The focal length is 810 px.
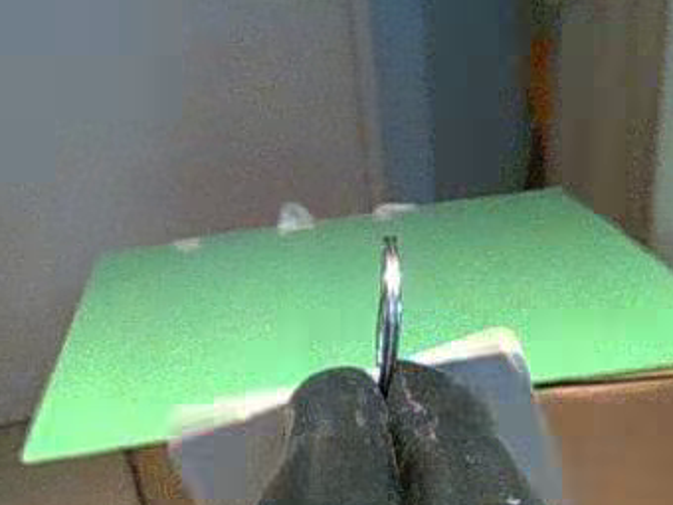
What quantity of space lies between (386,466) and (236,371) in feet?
2.082

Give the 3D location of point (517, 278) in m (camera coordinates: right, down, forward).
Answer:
(0.182, 0.028, 0.811)

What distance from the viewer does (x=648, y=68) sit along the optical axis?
1.107m

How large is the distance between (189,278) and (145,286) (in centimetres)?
4.9

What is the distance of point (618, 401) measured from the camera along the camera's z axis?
0.630m

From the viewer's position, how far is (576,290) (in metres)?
0.775

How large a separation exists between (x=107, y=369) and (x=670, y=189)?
1.961ft

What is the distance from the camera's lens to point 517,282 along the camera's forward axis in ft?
2.629

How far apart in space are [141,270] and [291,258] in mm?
180

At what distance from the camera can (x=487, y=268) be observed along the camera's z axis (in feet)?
2.749

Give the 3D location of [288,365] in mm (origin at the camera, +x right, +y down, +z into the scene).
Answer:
(-42, 100, 695)

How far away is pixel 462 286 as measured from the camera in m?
0.803

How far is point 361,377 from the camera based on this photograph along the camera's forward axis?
3.76 inches

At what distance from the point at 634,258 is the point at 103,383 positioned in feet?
1.771

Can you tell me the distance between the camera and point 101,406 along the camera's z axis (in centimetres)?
66.4

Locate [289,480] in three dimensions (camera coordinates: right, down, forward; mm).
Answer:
(-4, 20, 70)

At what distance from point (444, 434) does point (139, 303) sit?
0.807 meters

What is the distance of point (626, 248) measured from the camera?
0.855m
